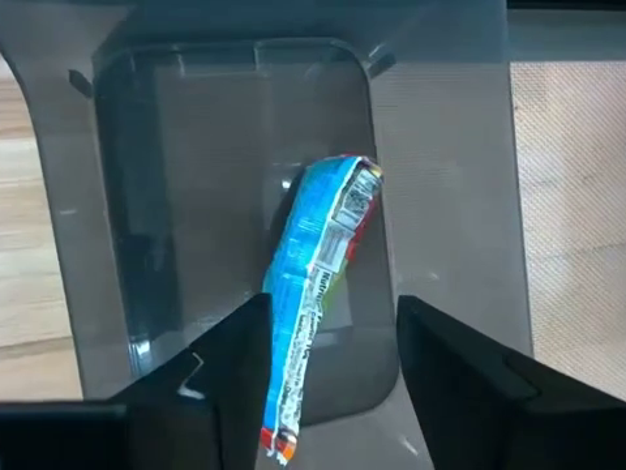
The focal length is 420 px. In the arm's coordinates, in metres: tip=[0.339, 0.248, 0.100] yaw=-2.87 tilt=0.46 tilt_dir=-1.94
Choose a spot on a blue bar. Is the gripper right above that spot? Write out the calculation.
Blue bar: at (313, 282)
Going straight down, the gripper lands at: (283, 291)
Offset right in the image ≈ 0.012 m
Offset up in the image ≈ 0.003 m
Image right, in the arm's axes = (cos(yaw), sin(yaw)) = (cos(-2.87), sin(-2.87)) = (-0.963, -0.268)
Image up, in the arm's axes = (-sin(yaw), cos(yaw)) = (0.268, -0.963)
Move = offset right · image right + offset up · image up = 0.012 · (-0.963, -0.268) + 0.003 · (0.268, -0.963) = (-0.011, -0.006) m
Target = tip + move = (0.339, 0.248) + (-0.011, -0.006) = (0.328, 0.242) m
Length of the move = √((-0.011)² + (-0.006)²) = 0.013 m
Lined up (within 0.02 m)? 0.013 < 0.02, so yes
